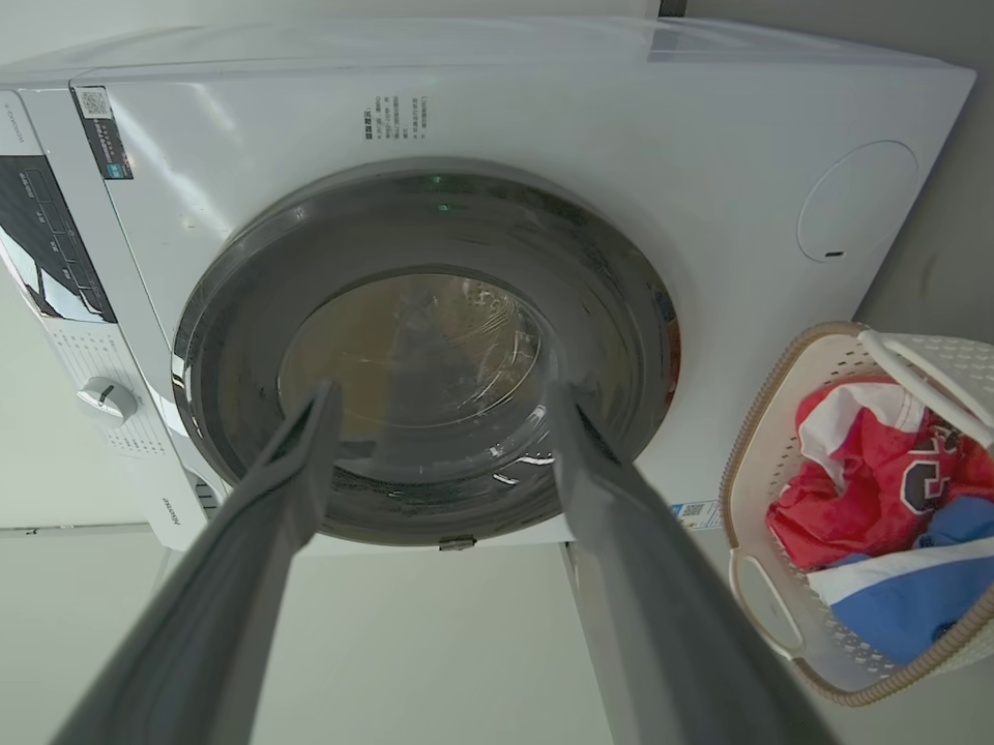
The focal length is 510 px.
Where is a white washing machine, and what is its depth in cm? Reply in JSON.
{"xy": [441, 210], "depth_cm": 37.6}
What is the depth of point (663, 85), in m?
0.375
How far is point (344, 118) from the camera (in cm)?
37.3
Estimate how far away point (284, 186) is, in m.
0.401
